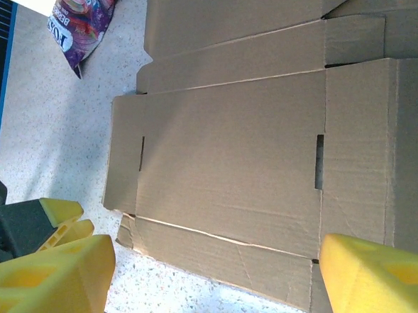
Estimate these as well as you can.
sideways offset the paper box near 226,164 vs gripper 0.4 inches to the right
In the direction the fingers point, how far is the paper box near 226,164 ahead of the jaws? 6.0 inches
